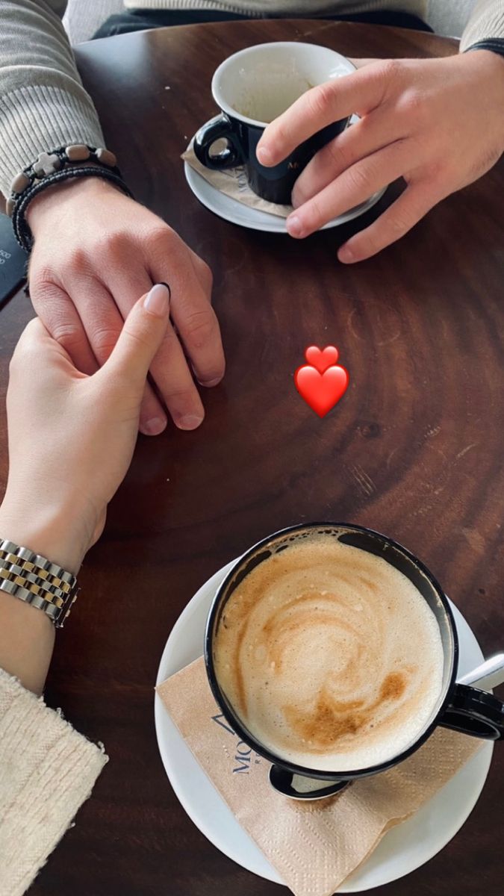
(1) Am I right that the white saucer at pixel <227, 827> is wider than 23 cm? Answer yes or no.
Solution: No
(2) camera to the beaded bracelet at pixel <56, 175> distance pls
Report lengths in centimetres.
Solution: 52.5 cm from the camera.
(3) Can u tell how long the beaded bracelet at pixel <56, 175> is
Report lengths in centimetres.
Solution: Approximately 7.0 cm.
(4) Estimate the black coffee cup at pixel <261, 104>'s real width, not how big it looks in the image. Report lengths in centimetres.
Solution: 8.0 cm
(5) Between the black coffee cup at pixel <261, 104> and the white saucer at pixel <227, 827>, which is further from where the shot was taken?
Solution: The black coffee cup is further.
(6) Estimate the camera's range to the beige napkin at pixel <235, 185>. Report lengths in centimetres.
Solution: Somewhere near 55.3 cm.
